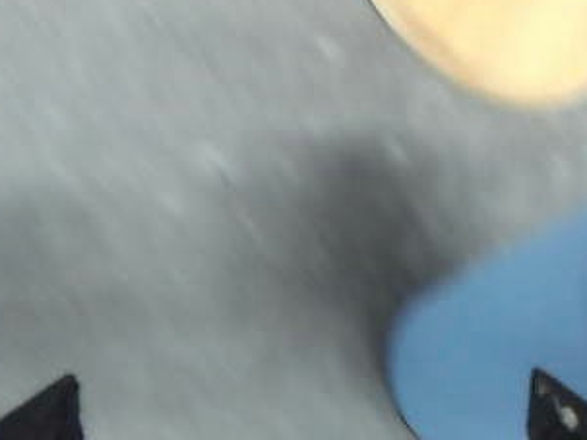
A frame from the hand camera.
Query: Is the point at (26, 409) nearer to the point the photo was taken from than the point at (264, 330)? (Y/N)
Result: Y
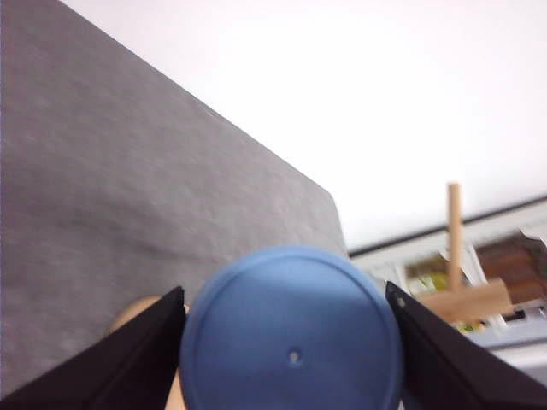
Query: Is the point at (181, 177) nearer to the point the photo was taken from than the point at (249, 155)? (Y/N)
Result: Y
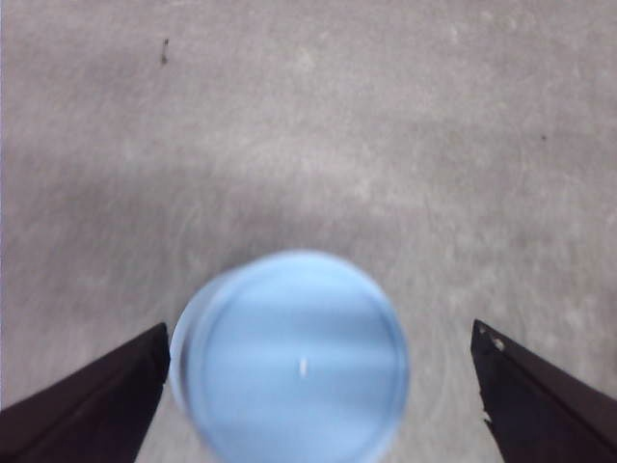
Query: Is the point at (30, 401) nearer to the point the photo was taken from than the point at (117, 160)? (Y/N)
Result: Y
